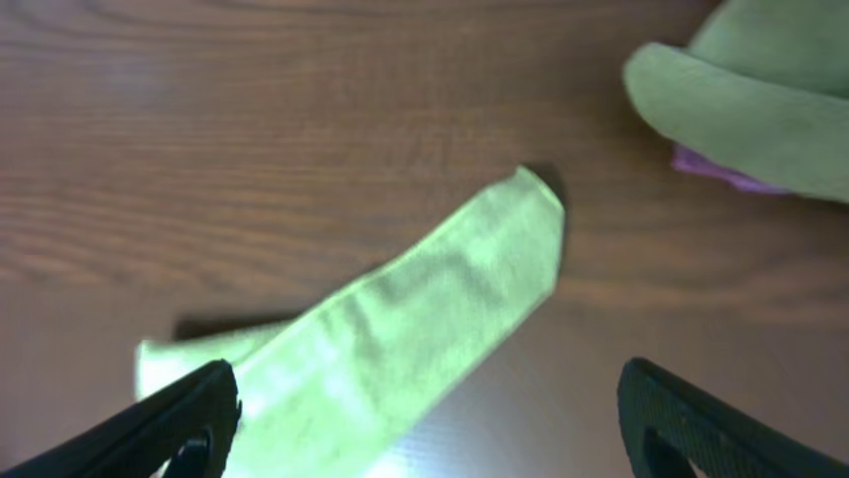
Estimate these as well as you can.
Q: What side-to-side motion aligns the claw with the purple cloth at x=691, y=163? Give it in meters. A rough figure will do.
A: right 0.15
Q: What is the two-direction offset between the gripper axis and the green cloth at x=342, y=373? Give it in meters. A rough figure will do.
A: left 0.05 / down 0.13
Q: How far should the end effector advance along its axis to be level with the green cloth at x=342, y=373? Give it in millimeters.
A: 146
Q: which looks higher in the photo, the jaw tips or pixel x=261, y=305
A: pixel x=261, y=305
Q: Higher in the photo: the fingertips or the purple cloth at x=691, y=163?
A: the purple cloth at x=691, y=163
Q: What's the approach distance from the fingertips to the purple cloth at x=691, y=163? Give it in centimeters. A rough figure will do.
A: 17
